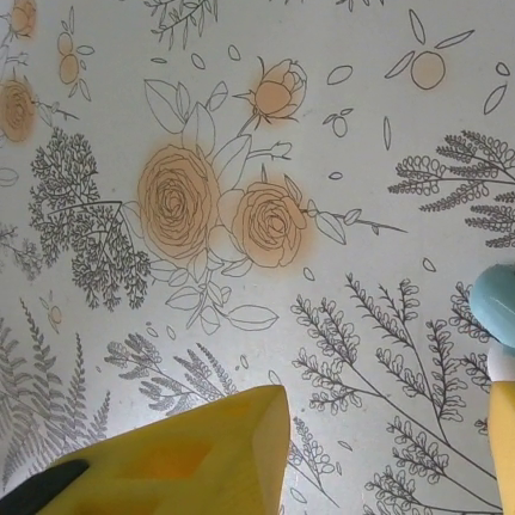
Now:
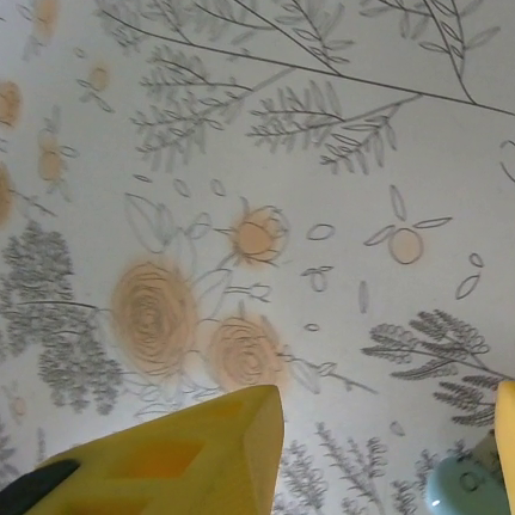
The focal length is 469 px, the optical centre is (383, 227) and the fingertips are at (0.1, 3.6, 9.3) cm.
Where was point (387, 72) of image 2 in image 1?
out of view
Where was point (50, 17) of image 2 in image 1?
out of view
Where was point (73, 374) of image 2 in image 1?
[104, 273]
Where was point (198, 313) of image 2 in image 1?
[221, 186]
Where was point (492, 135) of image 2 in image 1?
out of view
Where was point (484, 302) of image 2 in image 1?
[513, 113]
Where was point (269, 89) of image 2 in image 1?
out of view
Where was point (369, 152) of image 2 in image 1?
out of view
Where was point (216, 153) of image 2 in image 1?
[230, 17]
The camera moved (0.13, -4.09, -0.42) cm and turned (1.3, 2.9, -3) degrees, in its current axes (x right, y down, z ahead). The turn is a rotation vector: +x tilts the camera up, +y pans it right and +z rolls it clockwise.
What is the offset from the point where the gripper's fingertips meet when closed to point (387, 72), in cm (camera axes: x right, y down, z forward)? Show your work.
Same point in image 1: out of view, so can't triangulate
Depth ~ 12.2 cm
Right of the camera = (x - centre x) * depth / focal length = (387 - 383) * 12.2 / 469 = 0.1 cm
Down from the camera = (y - centre y) * depth / focal length = (72 - 227) * 12.2 / 469 = -4.0 cm
Offset = (right, down, depth) - fingertips = (0.1, -4.0, 12.2) - (0.1, 3.6, 9.3) = (0.0, -7.6, 2.9) cm
Would the fingertips close on that exact spot? no
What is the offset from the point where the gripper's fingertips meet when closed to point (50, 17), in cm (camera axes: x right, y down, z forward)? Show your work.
Same point in image 1: out of view, so can't triangulate
Depth ~ 17.8 cm
Right of the camera ~ -12.8 cm
Down from the camera ~ -8.1 cm
Offset = (right, down, depth) - fingertips = (-12.8, -8.1, 17.8) - (0.1, 3.6, 9.3) = (-12.9, -11.7, 8.5) cm
Would the fingertips close on that exact spot? no
